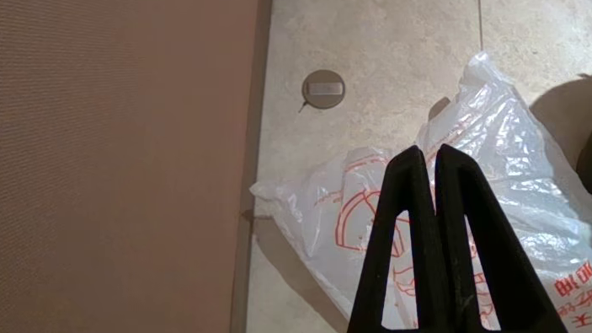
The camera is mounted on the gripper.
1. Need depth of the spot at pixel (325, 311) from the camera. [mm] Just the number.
651
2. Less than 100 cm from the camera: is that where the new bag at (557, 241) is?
Yes
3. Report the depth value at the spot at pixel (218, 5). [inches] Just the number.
22.1
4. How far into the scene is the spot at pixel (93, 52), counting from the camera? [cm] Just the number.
34.3
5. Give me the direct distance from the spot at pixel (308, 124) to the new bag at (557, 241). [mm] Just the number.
346
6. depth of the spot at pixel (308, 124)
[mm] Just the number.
736
